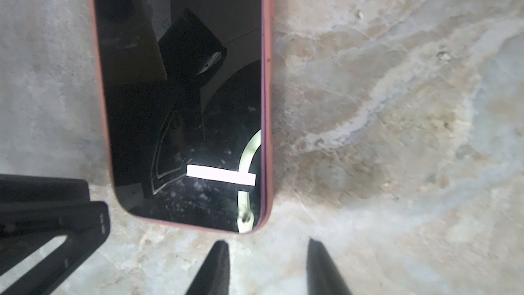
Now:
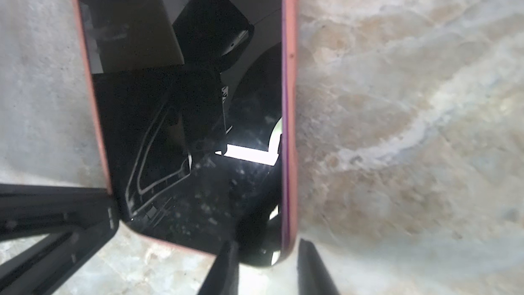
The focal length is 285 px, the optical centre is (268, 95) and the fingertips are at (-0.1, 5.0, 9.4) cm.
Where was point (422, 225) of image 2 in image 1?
[370, 191]
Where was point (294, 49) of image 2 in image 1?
[270, 56]
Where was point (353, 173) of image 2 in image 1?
[317, 153]
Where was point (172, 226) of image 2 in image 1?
[168, 205]
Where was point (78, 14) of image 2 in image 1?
[94, 28]
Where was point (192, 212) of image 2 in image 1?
[186, 190]
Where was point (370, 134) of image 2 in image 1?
[329, 121]
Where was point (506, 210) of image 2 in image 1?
[427, 174]
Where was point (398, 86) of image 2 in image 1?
[347, 83]
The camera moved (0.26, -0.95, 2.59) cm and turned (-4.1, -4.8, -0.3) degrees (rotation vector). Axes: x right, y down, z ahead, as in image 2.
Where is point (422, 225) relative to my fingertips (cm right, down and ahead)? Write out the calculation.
Match in image 1: (370, 191)
Lens distortion: small
Without the rotation = (370, 191) rotated by (4.1, 4.8, 0.3) degrees = (395, 172)
Disparity in y = 172 − 225 = -53 px
Pixels from centre = 172 − 95 = 77 px
Depth = (focal length × move down − pixels from centre × move ahead) ÷ disparity = (285 × (-0.95) − 77 × 2.59) ÷ (-53) = (-270.75 − 199.43) ÷ (-53) = -470.18 ÷ (-53) = 8.9 cm
Right of the camera ≈ 4.8 cm
Down from the camera ≈ 3.8 cm
Offset = (right, down, depth) − fingertips = (4.8, 3.8, 8.9) − (-0.1, 5.0, 9.4) = (4.9, -1.2, -0.5) cm
Would closing now pinch that exact spot? maybe
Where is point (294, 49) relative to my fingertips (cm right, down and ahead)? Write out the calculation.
Match in image 1: (270, 56)
Lens distortion: small
Without the rotation = (270, 56) rotated by (4.1, 4.8, 0.3) degrees = (294, 35)
Disparity in y = 35 − 49 = -14 px
Pixels from centre = 35 − 95 = -60 px
Depth = (focal length × move down − pixels from centre × move ahead) ÷ disparity = (285 × (-0.95) − (-60) × 2.59) ÷ (-14) = (-270.75 − (-155.4)) ÷ (-14) = -115.35 ÷ (-14) = 8.2 cm
Right of the camera = (x − centre x) × depth ÷ focal length = (294 − 268) × 8.2 ÷ 285 = 0.7 cm
Down from the camera = (y − centre y) × depth ÷ focal length = (49 − 95) × 8.2 ÷ 285 = -1.3 cm
Offset = (right, down, depth) − fingertips = (0.7, -1.3, 8.2) − (-0.1, 5.0, 9.4) = (0.8, -6.3, -1.2) cm
Would closing now pinch that exact spot? no
